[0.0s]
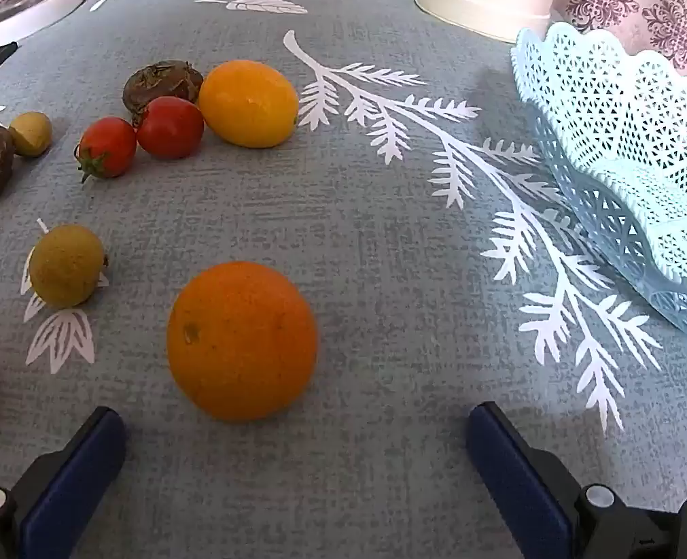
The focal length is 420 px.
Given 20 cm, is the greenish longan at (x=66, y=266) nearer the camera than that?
yes
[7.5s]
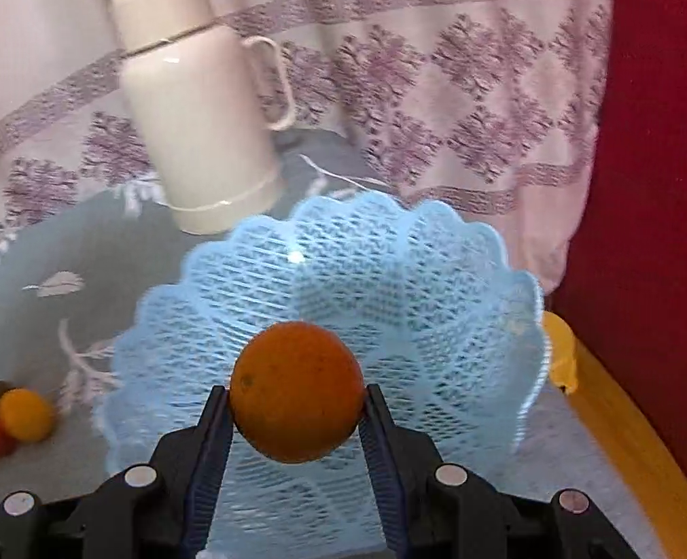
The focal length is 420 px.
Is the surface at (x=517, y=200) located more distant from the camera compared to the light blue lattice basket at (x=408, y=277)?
yes
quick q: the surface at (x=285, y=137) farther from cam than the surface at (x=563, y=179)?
no
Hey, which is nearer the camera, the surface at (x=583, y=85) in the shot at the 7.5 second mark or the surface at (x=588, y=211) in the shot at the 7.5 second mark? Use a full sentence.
Of the two, the surface at (x=583, y=85) in the shot at the 7.5 second mark and the surface at (x=588, y=211) in the shot at the 7.5 second mark, the one nearest the camera is the surface at (x=583, y=85) in the shot at the 7.5 second mark.
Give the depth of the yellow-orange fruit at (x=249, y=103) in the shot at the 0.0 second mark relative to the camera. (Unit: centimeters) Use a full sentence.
Seen from the camera, the yellow-orange fruit at (x=249, y=103) in the shot at the 0.0 second mark lies at a depth of 15.6 cm.
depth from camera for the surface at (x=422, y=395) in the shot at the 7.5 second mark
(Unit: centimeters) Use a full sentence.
The camera is separated from the surface at (x=422, y=395) in the shot at the 7.5 second mark by 20.8 cm.
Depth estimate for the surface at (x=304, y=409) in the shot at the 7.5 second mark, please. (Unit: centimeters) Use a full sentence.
Looking through the camera, the surface at (x=304, y=409) in the shot at the 7.5 second mark is about 9.9 cm away.
